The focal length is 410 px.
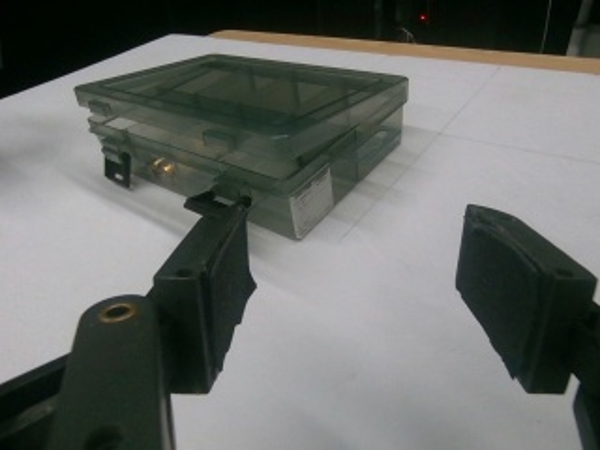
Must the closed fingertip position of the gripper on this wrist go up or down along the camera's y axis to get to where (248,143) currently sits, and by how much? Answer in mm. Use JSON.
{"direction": "up", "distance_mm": 47}

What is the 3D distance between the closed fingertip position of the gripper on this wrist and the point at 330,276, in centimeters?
9.4

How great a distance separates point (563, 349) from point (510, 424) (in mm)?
84

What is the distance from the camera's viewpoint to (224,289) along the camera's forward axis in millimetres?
81

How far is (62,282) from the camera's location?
0.23 meters

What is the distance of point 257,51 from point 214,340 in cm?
51.7

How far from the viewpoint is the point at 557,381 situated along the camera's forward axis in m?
0.07

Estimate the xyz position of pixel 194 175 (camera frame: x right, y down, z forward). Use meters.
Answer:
(-0.064, -0.030, 0.251)

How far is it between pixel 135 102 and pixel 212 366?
225 millimetres

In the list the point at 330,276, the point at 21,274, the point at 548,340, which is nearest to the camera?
the point at 548,340

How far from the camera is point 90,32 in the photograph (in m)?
0.98

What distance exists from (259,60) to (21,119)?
0.28 meters

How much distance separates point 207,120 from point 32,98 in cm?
39.9

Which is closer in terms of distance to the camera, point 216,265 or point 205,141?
point 216,265

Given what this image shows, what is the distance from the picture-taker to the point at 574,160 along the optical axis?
24.8 cm

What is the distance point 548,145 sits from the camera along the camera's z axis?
26.6 centimetres

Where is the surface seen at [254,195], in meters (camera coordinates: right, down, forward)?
(-0.024, -0.016, 0.222)

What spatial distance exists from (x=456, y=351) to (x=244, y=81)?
0.27 m

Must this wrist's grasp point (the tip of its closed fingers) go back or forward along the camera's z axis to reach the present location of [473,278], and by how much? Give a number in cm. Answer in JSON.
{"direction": "back", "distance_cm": 1.9}

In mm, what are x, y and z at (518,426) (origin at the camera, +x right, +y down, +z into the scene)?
(75, 70, 136)

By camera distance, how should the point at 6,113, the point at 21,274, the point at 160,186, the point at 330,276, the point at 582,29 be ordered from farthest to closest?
the point at 582,29
the point at 6,113
the point at 160,186
the point at 21,274
the point at 330,276

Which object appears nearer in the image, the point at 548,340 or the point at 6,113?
the point at 548,340

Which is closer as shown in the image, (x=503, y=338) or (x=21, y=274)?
(x=503, y=338)

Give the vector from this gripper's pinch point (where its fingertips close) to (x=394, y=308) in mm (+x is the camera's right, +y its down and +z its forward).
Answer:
(28, 31, 71)

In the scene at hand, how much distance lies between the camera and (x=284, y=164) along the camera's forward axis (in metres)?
0.21

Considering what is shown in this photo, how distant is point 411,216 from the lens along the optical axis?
23.0cm

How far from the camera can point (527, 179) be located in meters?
0.24
